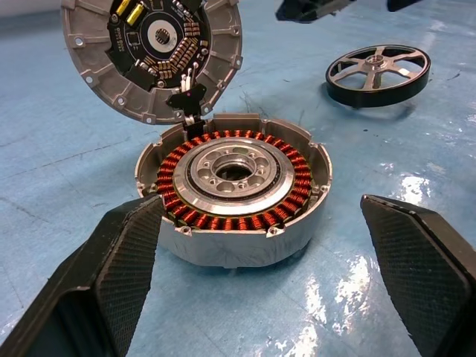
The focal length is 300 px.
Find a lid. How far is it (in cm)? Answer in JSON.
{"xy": [141, 52], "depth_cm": 15.8}
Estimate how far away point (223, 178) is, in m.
0.162
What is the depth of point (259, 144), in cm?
16.9
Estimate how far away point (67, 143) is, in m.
0.217
